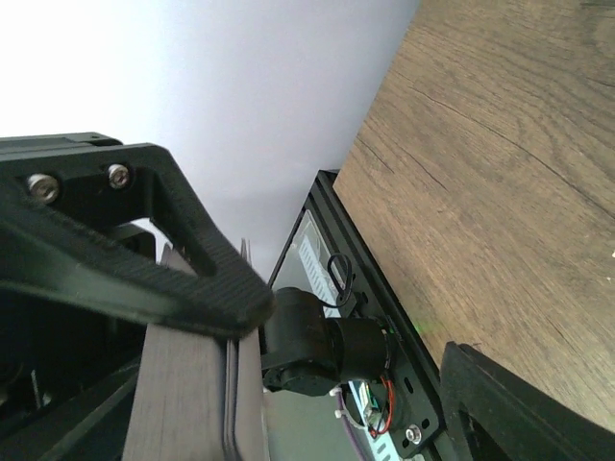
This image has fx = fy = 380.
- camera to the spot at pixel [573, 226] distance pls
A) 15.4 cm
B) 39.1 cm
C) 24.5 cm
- C) 24.5 cm
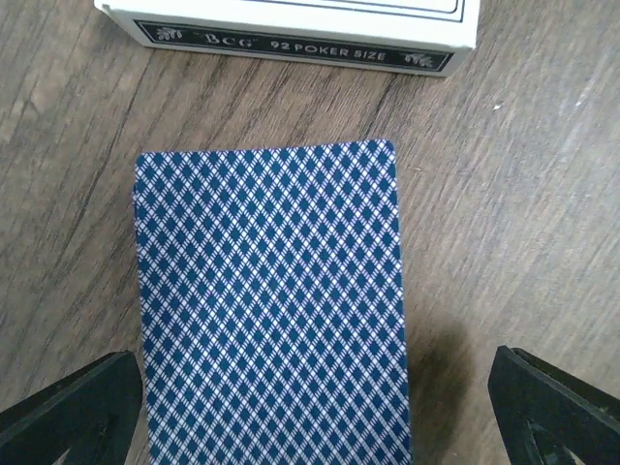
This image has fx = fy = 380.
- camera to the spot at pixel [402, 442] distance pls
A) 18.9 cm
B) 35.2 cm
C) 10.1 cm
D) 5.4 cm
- C) 10.1 cm
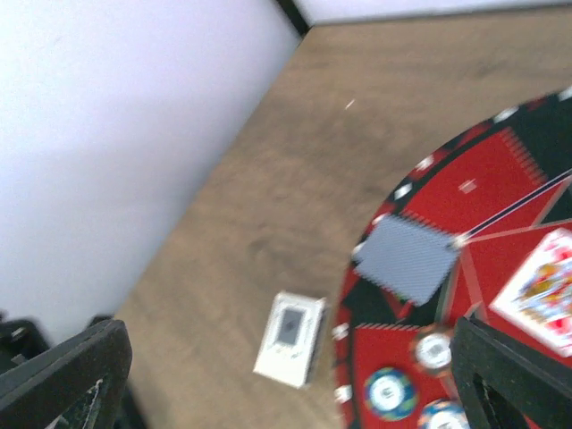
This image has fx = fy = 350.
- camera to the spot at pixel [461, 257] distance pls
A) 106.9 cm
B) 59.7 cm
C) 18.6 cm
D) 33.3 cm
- D) 33.3 cm
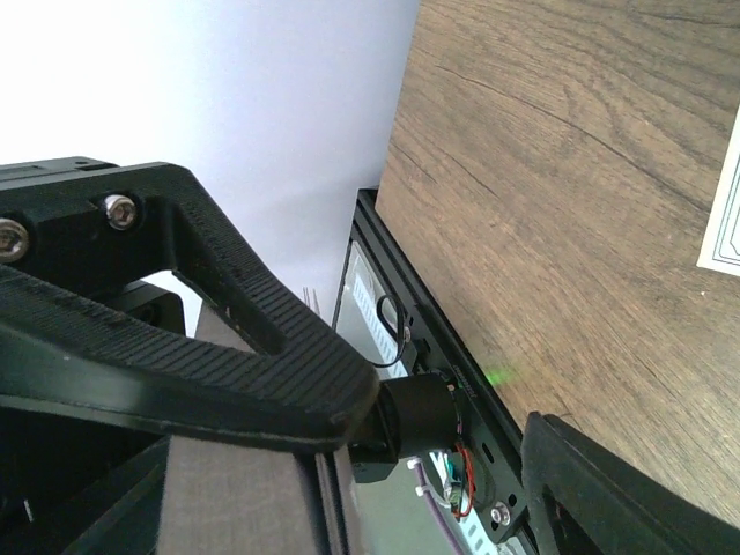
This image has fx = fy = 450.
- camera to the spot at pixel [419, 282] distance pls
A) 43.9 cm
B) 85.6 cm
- A) 43.9 cm
